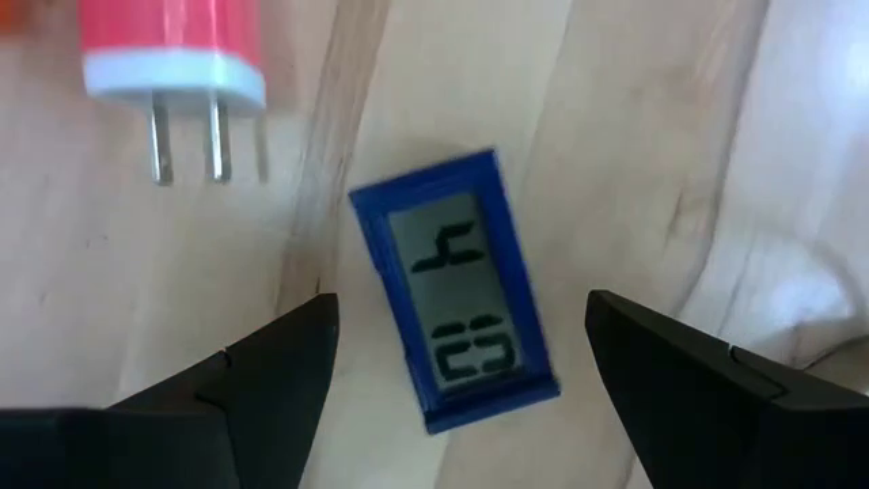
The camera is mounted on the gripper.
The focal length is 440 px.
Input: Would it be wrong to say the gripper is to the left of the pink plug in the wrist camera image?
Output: yes
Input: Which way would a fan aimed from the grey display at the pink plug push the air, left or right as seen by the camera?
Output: left
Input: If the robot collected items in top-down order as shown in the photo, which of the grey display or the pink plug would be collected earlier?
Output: the pink plug
